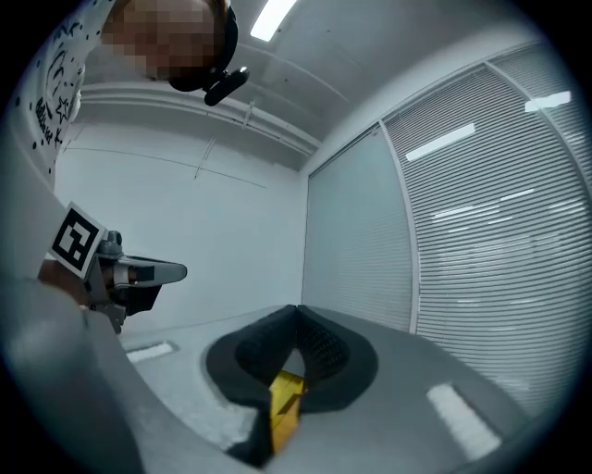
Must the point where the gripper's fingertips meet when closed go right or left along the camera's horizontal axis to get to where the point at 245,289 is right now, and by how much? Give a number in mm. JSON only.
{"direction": "left", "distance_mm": 545}

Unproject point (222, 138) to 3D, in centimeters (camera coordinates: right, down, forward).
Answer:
(-106.9, -138.9, 162.1)

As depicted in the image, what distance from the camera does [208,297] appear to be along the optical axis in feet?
3.891

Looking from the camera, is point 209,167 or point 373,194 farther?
point 209,167

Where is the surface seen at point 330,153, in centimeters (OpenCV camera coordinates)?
(40.2, -99.3, 152.1)

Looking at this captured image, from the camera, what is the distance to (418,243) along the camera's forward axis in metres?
0.655

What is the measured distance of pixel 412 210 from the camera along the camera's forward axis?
710mm

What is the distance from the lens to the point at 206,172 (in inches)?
56.40

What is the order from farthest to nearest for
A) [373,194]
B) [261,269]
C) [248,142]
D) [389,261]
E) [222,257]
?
[248,142] > [261,269] > [222,257] > [373,194] > [389,261]

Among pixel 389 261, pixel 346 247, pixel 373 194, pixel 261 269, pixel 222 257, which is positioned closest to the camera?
pixel 389 261

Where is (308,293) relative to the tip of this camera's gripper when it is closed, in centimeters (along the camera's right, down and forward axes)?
(12.4, 55.6, 128.3)

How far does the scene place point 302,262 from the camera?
1555 millimetres

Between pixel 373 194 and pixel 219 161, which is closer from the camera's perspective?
pixel 373 194

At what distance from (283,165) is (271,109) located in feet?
3.372

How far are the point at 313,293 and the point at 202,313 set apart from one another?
3.712 ft

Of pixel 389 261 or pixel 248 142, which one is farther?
pixel 248 142

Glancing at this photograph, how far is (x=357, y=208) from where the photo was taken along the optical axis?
1.091 metres

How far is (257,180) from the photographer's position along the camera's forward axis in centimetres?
176.2

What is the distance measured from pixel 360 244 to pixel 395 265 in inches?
12.12

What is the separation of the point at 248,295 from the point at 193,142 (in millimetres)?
2072

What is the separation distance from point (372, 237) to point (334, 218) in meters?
0.457

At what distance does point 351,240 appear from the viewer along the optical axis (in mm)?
1092

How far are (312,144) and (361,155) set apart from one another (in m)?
0.964

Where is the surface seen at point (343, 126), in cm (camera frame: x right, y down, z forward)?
(56.1, -132.2, 139.4)

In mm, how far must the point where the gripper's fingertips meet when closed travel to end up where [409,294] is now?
881

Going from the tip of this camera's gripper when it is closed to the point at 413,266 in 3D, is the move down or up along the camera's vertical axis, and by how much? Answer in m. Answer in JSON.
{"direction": "down", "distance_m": 0.119}

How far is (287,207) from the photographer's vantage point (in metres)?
1.892
